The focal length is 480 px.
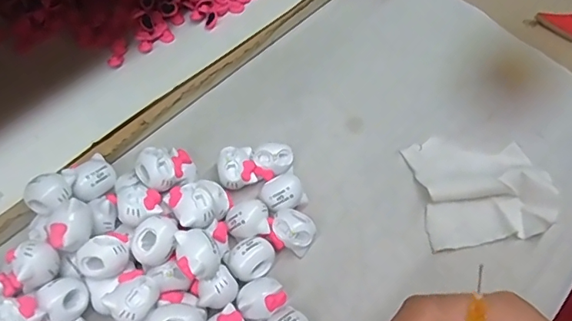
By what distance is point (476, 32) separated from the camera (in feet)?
1.169

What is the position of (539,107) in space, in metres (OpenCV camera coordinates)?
(0.173, -0.036, 0.331)

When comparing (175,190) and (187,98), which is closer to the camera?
(175,190)

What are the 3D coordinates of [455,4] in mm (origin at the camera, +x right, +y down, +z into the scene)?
(130, -119, 371)

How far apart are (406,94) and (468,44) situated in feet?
0.222

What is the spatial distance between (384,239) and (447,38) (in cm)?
16.5

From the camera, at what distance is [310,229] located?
268 mm

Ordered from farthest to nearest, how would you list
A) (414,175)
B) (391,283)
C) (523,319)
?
(414,175) → (391,283) → (523,319)

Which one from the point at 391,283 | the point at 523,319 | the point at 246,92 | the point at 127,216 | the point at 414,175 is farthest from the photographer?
the point at 246,92

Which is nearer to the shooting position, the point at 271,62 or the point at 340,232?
the point at 340,232

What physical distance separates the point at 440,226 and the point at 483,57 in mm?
138

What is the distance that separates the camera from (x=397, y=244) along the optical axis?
0.280 metres

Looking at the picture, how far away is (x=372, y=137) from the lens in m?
0.314

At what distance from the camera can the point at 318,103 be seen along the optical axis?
325mm

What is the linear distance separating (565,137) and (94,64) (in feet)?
1.038

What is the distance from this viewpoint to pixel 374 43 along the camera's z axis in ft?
1.166

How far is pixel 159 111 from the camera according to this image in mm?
300

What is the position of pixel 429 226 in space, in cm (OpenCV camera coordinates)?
(8.4, 3.9, 28.4)

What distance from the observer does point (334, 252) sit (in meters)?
0.278

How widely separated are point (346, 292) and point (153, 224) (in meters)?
0.111

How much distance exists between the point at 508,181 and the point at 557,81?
0.105 metres

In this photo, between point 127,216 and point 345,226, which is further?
point 345,226

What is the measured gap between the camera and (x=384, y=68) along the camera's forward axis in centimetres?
34.2
